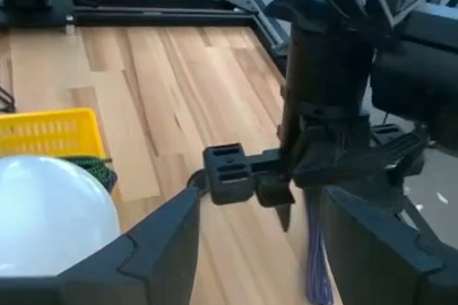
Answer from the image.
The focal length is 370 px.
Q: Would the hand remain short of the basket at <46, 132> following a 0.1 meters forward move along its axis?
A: Yes.
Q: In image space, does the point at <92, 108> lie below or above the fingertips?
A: Above.
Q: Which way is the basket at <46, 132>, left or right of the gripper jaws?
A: left
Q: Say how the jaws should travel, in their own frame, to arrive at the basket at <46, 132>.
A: Left: 0.197 meters, then down: 0.070 meters, then forward: 0.254 meters.
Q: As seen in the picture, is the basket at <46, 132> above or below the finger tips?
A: Above.
